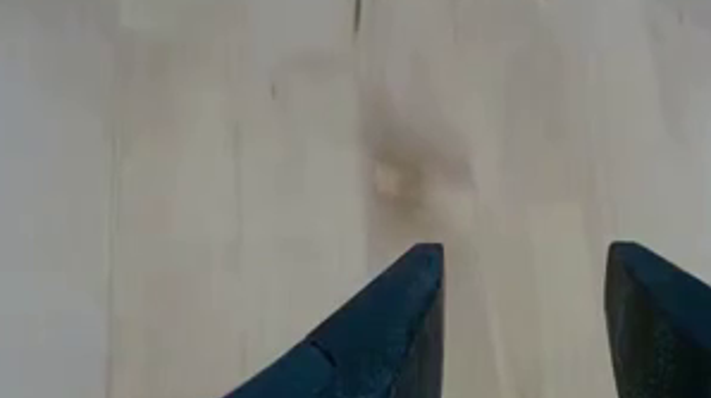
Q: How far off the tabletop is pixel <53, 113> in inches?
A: 0.0
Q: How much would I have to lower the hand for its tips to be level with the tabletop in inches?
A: 7.9
